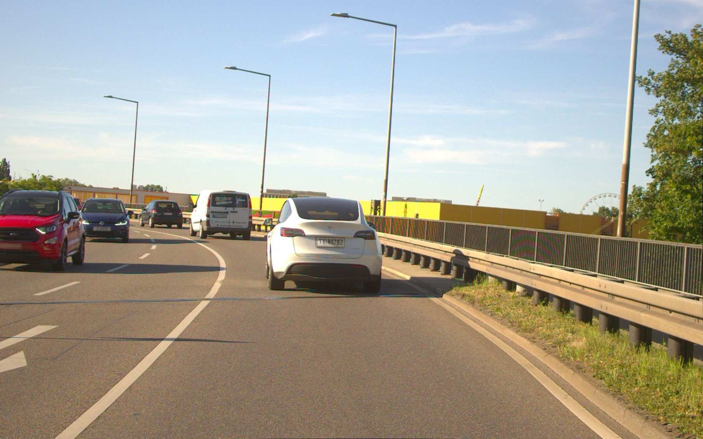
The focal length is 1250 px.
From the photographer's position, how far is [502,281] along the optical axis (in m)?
20.5

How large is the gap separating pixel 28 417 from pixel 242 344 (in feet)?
15.8

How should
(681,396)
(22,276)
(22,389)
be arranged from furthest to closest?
(22,276)
(22,389)
(681,396)

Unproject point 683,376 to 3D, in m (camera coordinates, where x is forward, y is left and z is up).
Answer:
(9.52, -2.53, -1.22)

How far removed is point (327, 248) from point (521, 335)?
253 inches

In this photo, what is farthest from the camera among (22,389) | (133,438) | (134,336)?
(134,336)

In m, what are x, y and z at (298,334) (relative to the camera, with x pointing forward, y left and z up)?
(14.54, 0.58, -1.38)

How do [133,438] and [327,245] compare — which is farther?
[327,245]

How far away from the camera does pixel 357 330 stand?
15.1 metres

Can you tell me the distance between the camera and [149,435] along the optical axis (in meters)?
8.25

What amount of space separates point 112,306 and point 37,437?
9.61 m

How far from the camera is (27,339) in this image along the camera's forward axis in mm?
13403

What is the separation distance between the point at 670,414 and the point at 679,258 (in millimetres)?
12563

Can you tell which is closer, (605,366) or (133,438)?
(133,438)

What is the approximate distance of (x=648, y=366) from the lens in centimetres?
1025

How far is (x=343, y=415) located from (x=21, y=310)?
29.2 ft

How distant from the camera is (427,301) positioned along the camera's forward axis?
19913mm

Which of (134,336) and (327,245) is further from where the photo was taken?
(327,245)

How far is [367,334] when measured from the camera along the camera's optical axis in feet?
48.1

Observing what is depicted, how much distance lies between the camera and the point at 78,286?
21.1m

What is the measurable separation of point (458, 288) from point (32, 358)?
35.3 ft

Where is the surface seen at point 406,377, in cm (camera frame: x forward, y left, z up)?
(1114, -51, -143)

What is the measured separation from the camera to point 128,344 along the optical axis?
13325 millimetres
